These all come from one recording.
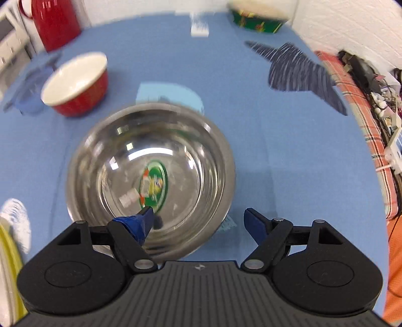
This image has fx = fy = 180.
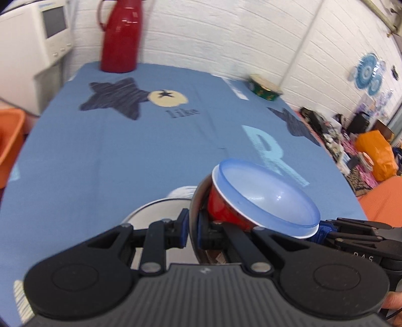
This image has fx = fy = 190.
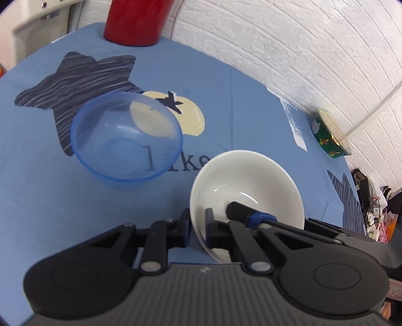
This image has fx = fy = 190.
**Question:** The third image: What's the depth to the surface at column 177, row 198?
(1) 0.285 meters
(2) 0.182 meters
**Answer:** 2

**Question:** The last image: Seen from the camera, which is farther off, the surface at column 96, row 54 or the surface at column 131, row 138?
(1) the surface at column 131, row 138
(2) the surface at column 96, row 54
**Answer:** 2

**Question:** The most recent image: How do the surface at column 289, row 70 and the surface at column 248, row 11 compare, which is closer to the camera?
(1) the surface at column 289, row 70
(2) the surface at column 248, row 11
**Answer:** 2

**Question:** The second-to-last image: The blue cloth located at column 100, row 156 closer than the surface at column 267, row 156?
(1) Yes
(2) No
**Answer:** 1

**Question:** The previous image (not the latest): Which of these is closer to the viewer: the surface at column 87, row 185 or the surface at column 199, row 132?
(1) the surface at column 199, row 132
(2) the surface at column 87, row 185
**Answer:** 2

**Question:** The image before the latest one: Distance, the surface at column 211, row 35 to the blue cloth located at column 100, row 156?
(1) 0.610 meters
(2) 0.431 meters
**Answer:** 1

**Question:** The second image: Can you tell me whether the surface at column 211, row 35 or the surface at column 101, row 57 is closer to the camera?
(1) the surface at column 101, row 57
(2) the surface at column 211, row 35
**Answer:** 1

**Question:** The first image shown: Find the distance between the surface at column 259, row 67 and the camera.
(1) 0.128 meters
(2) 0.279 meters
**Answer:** 2

